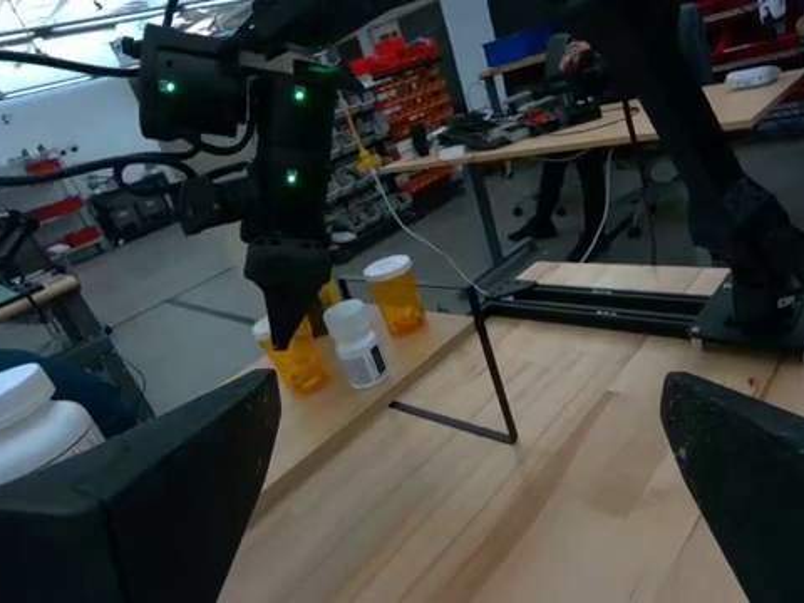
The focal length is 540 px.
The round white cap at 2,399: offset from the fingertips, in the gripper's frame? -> It's 0.252 m to the left, 0.096 m down and 0.167 m forward in the gripper's frame.
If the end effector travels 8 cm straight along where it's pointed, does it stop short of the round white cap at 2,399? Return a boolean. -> true
